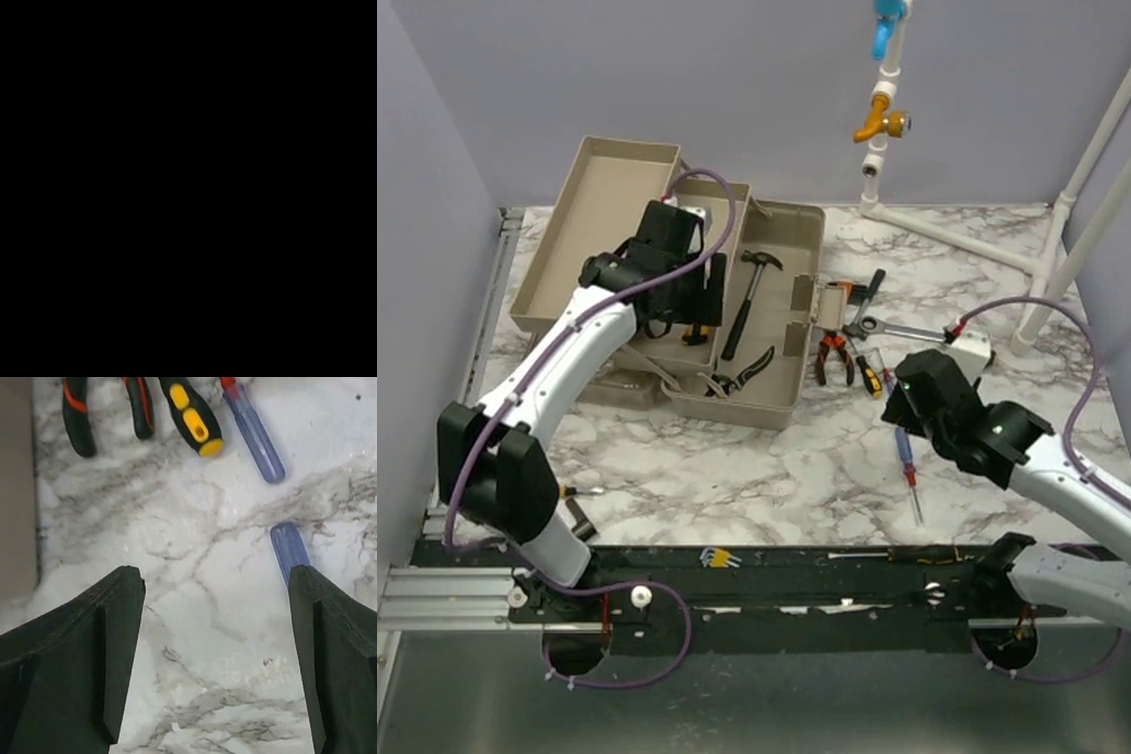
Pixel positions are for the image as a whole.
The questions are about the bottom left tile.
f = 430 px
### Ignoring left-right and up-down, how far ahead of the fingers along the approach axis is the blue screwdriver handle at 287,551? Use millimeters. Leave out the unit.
79

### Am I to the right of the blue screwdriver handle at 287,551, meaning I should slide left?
no

